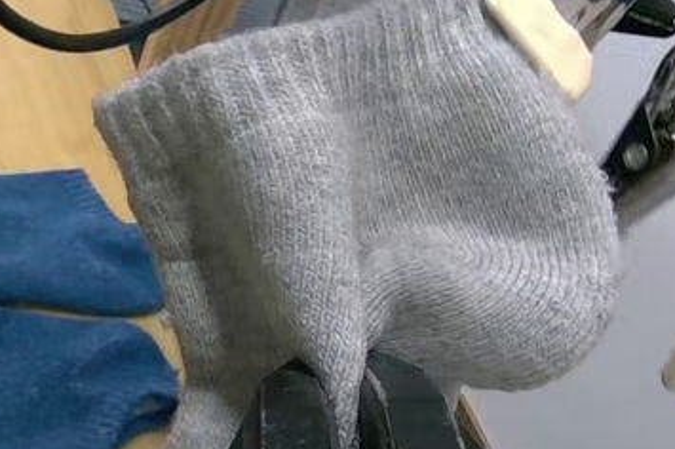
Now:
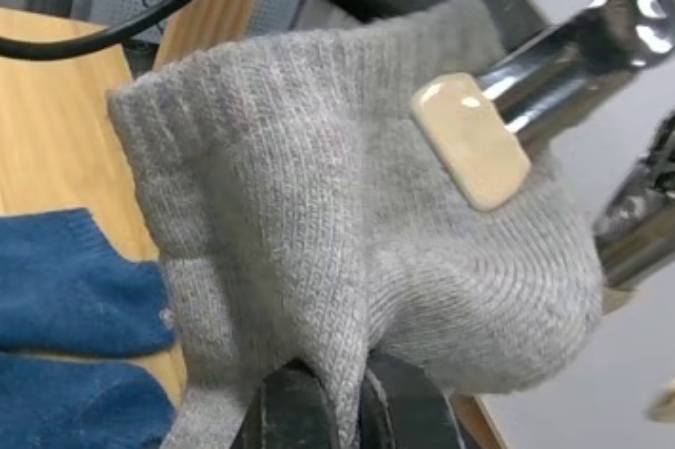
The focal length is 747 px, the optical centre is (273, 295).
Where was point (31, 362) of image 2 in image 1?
[28, 316]
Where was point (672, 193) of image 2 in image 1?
out of view
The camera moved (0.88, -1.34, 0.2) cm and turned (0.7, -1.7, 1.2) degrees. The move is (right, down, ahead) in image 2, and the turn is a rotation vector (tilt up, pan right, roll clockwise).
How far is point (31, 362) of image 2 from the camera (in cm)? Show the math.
In image 1: (28, 316)
Lens distortion: small
Without the rotation = (28, 316) rotated by (-0.7, 1.7, -1.2) degrees = (53, 330)
Parallax in y = 330 - 362 = -32 px
Pixels from centre = 330 - 295 = 35 px
Depth = (focal length * move down - pixels from centre * move ahead) / parallax = (747 * (-1.34) - 35 * 0.2) / (-32) = (-1000.98 - 7) / (-32) = -1007.98 / (-32) = 31.5 cm
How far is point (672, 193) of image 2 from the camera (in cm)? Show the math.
In image 1: out of view, so can't triangulate
Estimated depth: about 15.8 cm
